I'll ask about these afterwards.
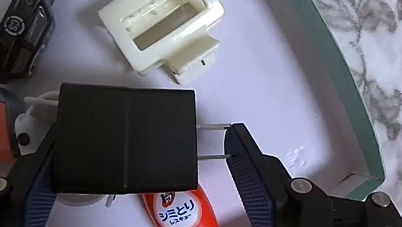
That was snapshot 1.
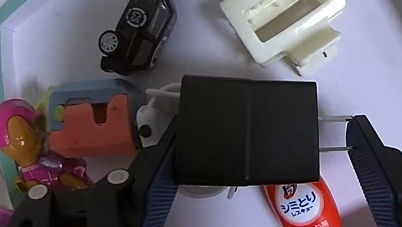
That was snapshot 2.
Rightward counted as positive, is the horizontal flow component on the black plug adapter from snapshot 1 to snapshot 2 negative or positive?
Positive.
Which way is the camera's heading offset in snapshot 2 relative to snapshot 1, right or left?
Left.
